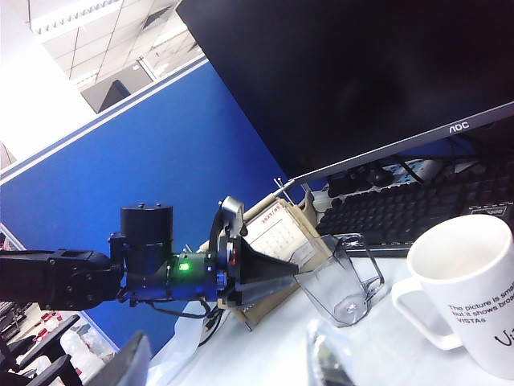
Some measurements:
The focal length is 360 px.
> Which answer, right or left, is the true side of the gripper where the cup at x=461, y=260 sits in the camera view?
Right.
> Sorting detections by x descending, would the cup at x=461, y=260 come before or after an object sitting exactly at the image centre?
Before.
> Which side edge of the image is the handle at x=446, y=342 close to, right or left?
Right.
